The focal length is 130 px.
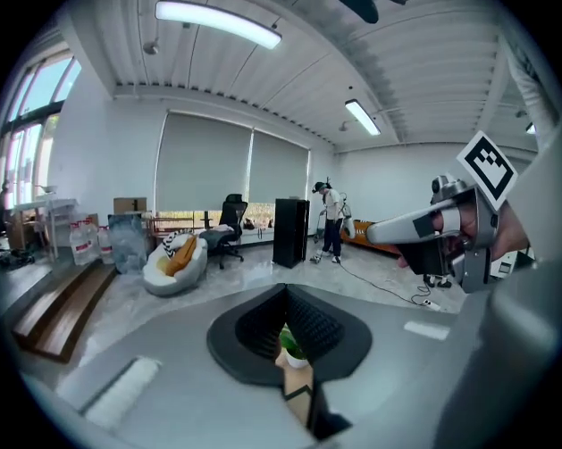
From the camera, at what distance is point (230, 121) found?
209.7 centimetres

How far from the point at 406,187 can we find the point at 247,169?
3623mm

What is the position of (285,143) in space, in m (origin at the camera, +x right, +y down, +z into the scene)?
(0.104, -1.967, 2.937)

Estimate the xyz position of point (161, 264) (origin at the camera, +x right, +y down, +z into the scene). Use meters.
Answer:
(-1.424, 0.490, 1.267)

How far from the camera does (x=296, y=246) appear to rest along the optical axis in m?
2.163

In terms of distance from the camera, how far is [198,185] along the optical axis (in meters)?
2.107

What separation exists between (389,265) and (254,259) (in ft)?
8.055

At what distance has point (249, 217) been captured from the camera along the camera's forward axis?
9.053 feet

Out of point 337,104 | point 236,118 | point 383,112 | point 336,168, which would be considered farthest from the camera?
point 336,168

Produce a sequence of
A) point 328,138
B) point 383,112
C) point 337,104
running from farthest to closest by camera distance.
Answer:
point 328,138 → point 337,104 → point 383,112

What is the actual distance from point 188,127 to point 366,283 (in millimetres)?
3763

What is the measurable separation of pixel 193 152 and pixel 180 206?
3.197 feet

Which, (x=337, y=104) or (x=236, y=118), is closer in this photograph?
(x=337, y=104)

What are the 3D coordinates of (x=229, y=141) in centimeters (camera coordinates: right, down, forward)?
(-100.1, -159.1, 223.6)

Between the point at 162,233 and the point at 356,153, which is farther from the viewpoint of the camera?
the point at 356,153

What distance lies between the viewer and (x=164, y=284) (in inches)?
39.48

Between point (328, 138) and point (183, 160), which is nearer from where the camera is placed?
point (183, 160)

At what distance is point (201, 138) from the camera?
1943mm

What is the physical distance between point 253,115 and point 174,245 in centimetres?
255.7

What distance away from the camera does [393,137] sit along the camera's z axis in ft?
6.727

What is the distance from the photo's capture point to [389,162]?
2614mm

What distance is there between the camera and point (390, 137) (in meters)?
2.284

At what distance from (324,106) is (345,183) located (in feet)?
7.477
